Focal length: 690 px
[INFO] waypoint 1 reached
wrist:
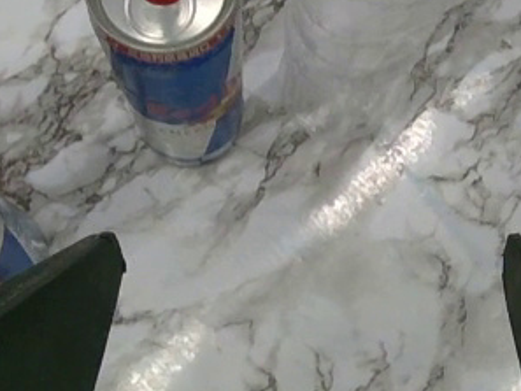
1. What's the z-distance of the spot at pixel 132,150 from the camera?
14.0 inches
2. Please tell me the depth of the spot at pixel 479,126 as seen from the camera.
14.3 inches
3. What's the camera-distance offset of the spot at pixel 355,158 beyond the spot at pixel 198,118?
2.7 inches
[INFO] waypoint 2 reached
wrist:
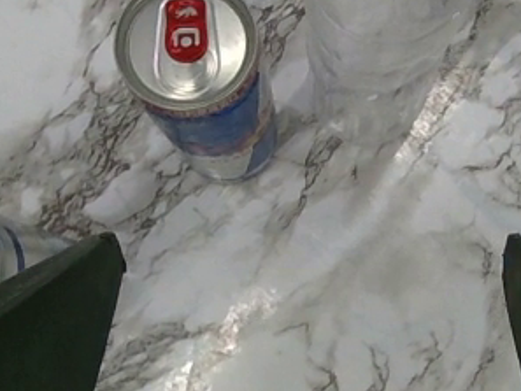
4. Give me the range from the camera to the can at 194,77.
9.6 inches
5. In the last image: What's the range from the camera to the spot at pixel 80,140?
15.0 inches
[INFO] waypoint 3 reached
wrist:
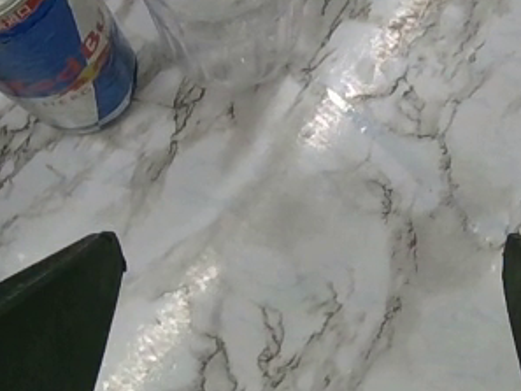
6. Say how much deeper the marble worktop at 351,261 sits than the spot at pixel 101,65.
1.9 inches
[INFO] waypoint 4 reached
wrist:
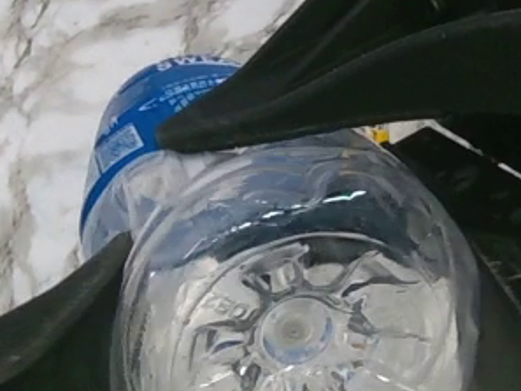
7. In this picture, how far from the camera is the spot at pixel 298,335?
5.0 inches
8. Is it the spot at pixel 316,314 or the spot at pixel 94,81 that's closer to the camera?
the spot at pixel 316,314
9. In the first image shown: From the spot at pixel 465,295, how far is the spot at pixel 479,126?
3.6 inches
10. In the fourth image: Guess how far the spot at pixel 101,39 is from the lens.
22.6 inches
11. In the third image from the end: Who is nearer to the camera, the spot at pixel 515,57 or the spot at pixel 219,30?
the spot at pixel 219,30
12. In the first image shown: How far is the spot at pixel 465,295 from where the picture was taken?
13.4 inches
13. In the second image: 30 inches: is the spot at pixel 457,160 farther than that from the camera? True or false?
false
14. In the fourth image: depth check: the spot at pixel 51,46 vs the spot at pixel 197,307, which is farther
the spot at pixel 51,46
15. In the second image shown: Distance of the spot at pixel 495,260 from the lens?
13.9 inches
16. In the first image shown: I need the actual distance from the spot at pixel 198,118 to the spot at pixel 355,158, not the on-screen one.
4.0 inches
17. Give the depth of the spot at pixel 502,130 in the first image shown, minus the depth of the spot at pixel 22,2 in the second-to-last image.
6.5 inches
